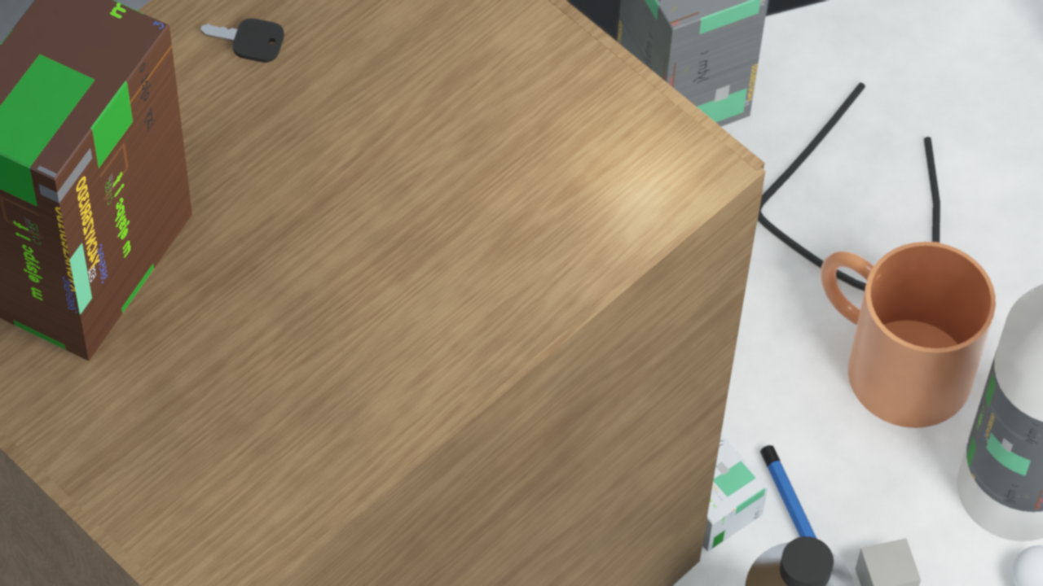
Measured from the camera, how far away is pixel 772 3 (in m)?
3.314

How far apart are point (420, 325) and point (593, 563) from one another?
12.21 inches

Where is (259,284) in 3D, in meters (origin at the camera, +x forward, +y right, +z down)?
(1.488, -0.127, -0.004)

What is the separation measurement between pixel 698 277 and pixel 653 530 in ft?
0.885

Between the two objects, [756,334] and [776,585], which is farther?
[756,334]

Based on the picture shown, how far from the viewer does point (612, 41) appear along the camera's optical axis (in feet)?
5.148

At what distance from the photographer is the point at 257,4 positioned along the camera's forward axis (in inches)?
62.06

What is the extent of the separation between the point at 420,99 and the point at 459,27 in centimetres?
5.0

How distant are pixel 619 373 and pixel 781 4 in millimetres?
1799

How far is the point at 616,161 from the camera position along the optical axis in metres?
1.531

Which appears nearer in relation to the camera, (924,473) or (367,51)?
(367,51)

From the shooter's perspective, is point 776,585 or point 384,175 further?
point 776,585

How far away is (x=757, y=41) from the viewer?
6.568 feet

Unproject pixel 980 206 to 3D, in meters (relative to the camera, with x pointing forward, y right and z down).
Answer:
(2.045, 0.306, -0.058)

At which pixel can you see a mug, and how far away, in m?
(920, 313), 1.983 m

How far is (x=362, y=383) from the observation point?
4.791 feet

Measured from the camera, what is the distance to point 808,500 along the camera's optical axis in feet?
6.316

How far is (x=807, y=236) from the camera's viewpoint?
6.656 feet
